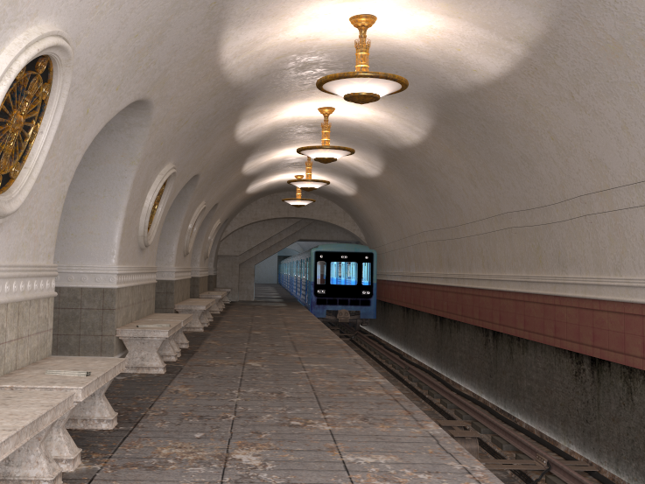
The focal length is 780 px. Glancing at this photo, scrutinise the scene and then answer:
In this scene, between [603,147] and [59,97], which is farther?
[603,147]

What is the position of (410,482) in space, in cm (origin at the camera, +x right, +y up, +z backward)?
(51, -141, -468)

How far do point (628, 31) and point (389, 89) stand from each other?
8.43 ft

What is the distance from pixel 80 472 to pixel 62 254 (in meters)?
4.62

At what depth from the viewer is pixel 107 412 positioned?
5853 mm

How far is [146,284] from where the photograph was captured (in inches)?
435

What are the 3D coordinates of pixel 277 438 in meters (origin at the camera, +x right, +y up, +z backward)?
(-0.33, -1.43, -5.75)

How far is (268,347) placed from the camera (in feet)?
40.5

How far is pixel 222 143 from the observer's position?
1300 centimetres

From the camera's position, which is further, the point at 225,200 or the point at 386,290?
the point at 386,290

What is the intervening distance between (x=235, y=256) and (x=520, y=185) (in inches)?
748

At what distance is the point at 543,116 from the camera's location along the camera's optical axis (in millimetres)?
9094

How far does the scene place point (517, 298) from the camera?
12.1m

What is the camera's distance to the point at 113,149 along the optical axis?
841 cm

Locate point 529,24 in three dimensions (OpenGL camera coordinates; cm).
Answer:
(199, 209, -751)

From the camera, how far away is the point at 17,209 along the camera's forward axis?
15.9ft

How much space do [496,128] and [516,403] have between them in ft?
14.8

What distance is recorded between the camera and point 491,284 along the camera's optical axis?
1341cm

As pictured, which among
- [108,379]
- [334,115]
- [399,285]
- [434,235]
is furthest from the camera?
[399,285]

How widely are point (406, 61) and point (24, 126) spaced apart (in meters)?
6.00

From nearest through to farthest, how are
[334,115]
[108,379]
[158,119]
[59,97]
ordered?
[59,97] → [108,379] → [158,119] → [334,115]

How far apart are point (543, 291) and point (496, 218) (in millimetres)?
1980

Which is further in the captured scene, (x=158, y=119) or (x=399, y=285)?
(x=399, y=285)
